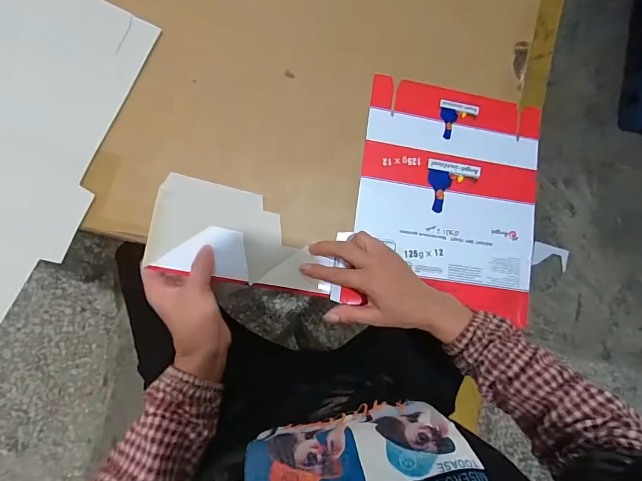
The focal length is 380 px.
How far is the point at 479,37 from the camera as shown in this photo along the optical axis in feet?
1.693

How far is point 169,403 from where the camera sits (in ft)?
1.128

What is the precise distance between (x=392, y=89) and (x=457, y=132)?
101 mm

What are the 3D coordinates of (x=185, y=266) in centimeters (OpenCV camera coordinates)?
(-14.0, 2.7, 39.3)

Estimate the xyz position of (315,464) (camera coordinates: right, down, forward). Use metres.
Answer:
(-0.003, 0.133, 0.223)

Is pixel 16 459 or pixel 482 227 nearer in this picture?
pixel 482 227

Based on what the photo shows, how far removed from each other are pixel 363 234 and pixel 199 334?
0.203 metres

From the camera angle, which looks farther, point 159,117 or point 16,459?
point 16,459

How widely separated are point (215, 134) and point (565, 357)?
1418mm

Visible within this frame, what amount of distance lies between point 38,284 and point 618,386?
1945 millimetres

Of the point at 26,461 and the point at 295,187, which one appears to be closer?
the point at 295,187

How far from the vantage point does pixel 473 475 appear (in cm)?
21.3

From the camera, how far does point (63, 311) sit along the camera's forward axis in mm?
1083

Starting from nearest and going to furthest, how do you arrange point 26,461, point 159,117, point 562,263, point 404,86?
point 159,117
point 404,86
point 26,461
point 562,263

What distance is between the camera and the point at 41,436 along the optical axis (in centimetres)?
105.4

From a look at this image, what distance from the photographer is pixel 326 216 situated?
462 millimetres

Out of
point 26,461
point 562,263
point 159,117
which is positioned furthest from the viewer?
point 562,263

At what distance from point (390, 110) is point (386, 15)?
14.5 centimetres

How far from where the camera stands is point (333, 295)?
0.442 metres

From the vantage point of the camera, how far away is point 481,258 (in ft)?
1.555

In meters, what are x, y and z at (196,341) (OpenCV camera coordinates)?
(-0.117, 0.095, 0.356)

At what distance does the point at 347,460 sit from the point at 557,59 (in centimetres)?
173.6

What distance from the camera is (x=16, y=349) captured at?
1062mm
